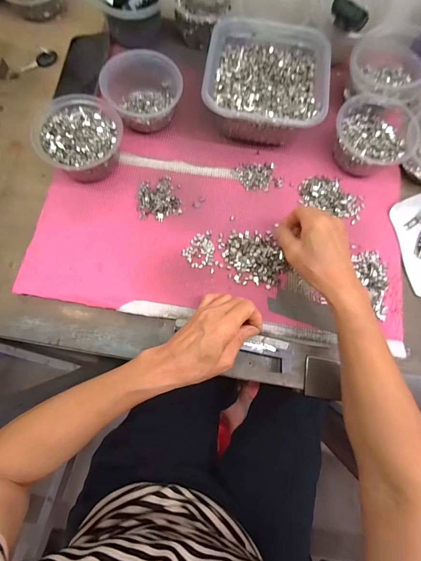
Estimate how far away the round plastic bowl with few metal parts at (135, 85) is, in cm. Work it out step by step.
Edges: (98, 86), (183, 86)
True span ≈ 12.7 cm
Span in the image = 183 - 98 = 85 px
Focal length ≈ 290 px
Distance = focal length * true span / span in the image = 290 * 12.7 / 85 = 43.3 cm
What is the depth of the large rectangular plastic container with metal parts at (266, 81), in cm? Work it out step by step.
Edges: (202, 81), (330, 81)
True span ≈ 19.5 cm
Span in the image = 330 - 202 = 128 px
Distance = focal length * true span / span in the image = 290 * 19.5 / 128 = 44.2 cm
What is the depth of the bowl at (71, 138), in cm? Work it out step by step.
Edges: (30, 138), (122, 138)
True span ≈ 13.0 cm
Span in the image = 122 - 30 = 92 px
Distance = focal length * true span / span in the image = 290 * 13.0 / 92 = 41.0 cm
